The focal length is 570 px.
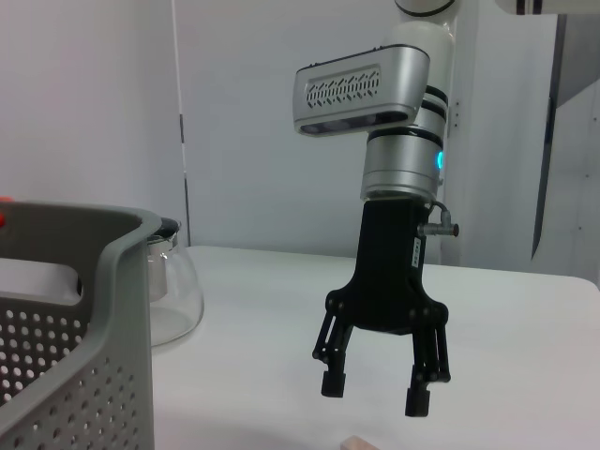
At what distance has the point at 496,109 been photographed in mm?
777

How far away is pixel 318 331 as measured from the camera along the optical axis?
60.4 centimetres

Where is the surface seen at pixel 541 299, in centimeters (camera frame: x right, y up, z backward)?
(29.3, -8.3, -68.1)

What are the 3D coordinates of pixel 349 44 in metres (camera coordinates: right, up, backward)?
(0.075, 0.251, -0.778)

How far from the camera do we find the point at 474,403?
47.4 cm

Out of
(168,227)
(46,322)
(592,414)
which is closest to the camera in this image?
(46,322)

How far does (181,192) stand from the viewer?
0.88m

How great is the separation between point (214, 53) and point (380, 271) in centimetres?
54.9

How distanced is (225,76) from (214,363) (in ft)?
1.46

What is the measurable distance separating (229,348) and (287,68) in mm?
418

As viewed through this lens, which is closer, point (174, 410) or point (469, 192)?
point (174, 410)

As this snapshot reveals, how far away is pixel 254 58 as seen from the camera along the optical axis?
0.81 meters

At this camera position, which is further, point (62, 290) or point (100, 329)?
point (62, 290)

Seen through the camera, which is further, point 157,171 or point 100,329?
point 157,171

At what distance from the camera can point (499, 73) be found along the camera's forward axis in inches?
30.08

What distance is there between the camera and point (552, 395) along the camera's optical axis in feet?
1.59

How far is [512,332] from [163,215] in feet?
1.61

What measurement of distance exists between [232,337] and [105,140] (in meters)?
0.29

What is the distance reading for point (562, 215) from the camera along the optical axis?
2.872 feet

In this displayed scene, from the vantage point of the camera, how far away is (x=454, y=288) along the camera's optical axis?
28.23 inches

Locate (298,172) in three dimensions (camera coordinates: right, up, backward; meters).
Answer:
(0.007, 0.083, -0.841)

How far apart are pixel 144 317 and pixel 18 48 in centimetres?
37.5

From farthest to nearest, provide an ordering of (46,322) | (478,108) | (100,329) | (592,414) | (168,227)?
1. (478,108)
2. (168,227)
3. (592,414)
4. (46,322)
5. (100,329)
